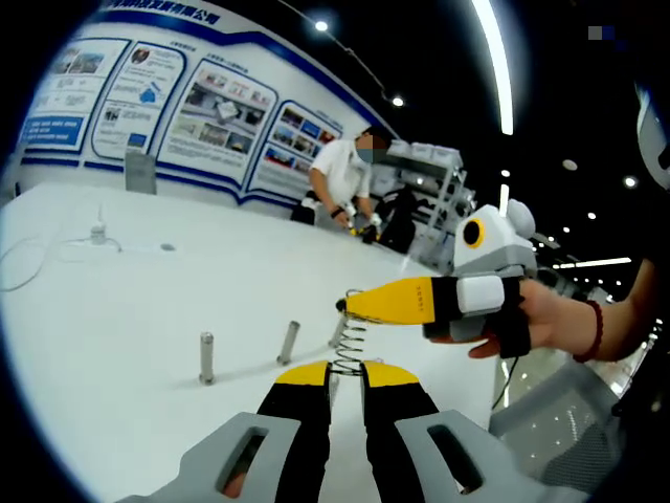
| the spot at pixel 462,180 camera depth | 236.8cm. |
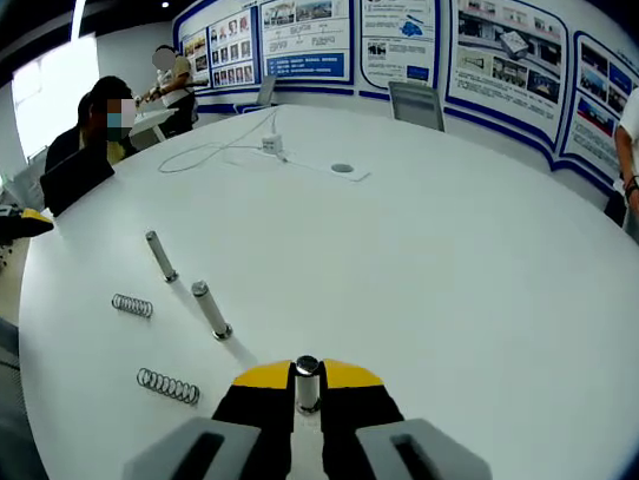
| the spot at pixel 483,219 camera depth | 32.4cm. |
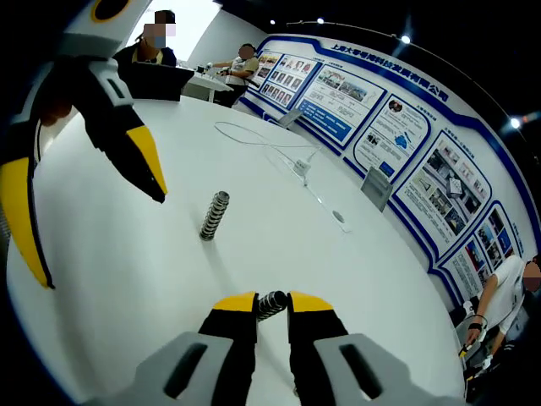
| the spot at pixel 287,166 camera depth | 49.8cm. |
